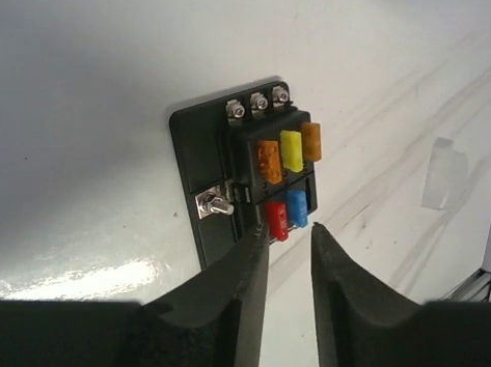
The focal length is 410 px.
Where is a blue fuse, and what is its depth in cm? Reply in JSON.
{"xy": [297, 204], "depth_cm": 19.4}
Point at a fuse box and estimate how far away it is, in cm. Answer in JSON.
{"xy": [246, 146], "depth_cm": 17.4}
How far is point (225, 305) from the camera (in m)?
0.08
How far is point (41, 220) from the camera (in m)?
0.14
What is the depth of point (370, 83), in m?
0.28
